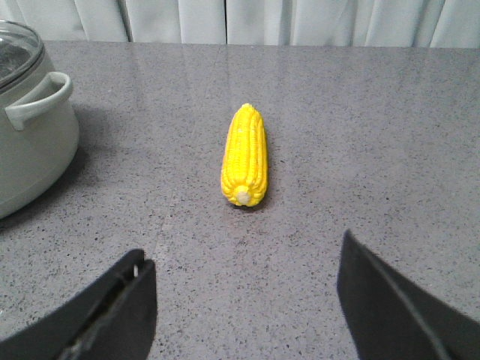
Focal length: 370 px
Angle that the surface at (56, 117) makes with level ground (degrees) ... 82 degrees
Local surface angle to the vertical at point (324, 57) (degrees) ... 90 degrees
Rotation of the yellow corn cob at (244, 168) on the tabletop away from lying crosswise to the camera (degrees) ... 87 degrees
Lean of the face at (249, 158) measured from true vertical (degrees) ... 77 degrees
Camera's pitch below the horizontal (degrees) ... 42 degrees
